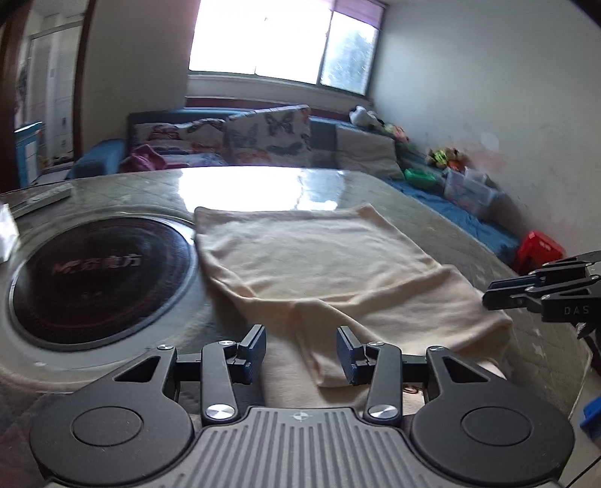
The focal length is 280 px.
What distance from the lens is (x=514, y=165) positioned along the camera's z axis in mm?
1569

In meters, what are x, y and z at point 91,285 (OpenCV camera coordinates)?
(-0.212, 0.022, 0.222)

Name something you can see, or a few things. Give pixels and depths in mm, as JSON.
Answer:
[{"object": "dark inset hob", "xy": [101, 278], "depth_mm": 234}, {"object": "cream garment", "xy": [308, 255], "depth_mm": 316}]

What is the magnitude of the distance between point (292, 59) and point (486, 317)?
3082 millimetres

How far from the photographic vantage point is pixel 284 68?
2.383 meters

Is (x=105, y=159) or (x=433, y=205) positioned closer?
(x=105, y=159)

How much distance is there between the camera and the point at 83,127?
132.5 centimetres

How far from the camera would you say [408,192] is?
185.2 cm

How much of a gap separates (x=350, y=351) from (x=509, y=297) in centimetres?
16.4

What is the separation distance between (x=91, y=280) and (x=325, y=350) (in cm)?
24.2

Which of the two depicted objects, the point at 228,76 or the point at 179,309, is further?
the point at 228,76

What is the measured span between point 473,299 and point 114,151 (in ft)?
5.259

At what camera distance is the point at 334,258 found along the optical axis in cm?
32.1

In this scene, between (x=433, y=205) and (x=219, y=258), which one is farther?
(x=433, y=205)

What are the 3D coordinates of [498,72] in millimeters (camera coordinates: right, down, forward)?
(1600, -1563, 1420)

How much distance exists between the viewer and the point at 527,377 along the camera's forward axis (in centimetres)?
20.4

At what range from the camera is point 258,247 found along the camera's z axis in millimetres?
313

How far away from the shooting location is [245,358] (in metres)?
0.098
